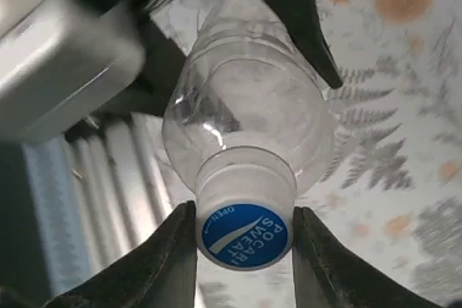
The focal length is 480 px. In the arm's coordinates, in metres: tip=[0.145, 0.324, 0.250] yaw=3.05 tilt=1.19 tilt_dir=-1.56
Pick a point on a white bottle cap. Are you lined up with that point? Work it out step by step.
White bottle cap: at (245, 230)
Spot straight below the gripper: (247, 215)
Error right in the image ≈ 0.008 m
Error up in the image ≈ -0.009 m
Image right, in the arm's axes = (cos(yaw), sin(yaw)) = (cos(3.05), sin(3.05)) = (-0.996, 0.091)
Image up, in the arm's axes = (-sin(yaw), cos(yaw)) = (-0.091, -0.996)
Move = error right × image right + error up × image up = 0.008 × (-0.996, 0.091) + (-0.009) × (-0.091, -0.996) = (-0.007, 0.010) m
New position = tip + move = (0.145, 0.324) + (-0.007, 0.010) = (0.138, 0.334) m
Length of the move = √((-0.007)² + 0.010²) = 0.012 m
Lined up (within 0.02 m)? 0.012 < 0.02, so yes
